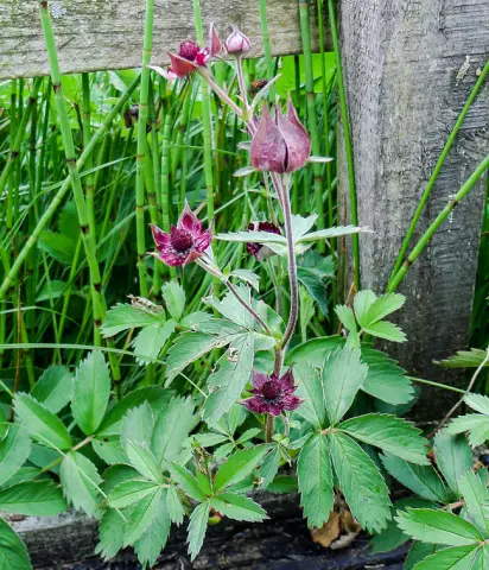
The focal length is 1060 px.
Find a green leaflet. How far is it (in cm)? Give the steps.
Pixel: (360, 482)
Edges: (336, 432), (381, 529)
Apparent size = √((381 - 336)² + (529 - 432)²) = 107 px
True size ≈ 4.7 cm
Depth = focal length × true size / apparent size = 1060 × 4.7 / 107 = 46.6 cm
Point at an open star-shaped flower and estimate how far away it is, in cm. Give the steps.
Pixel: (182, 240)
Edges: (157, 257), (210, 228)
Apparent size = √((210 - 157)² + (257 - 228)²) = 60 px
True size ≈ 2.5 cm
Depth = focal length × true size / apparent size = 1060 × 2.5 / 60 = 44.2 cm
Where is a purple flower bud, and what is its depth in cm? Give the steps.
Pixel: (280, 143)
Edges: (274, 171), (289, 100)
Apparent size = √((289 - 274)² + (171 - 100)²) = 73 px
True size ≈ 2.6 cm
Depth = focal length × true size / apparent size = 1060 × 2.6 / 73 = 37.8 cm
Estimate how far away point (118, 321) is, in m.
0.524
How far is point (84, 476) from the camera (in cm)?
51.8
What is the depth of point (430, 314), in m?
0.589
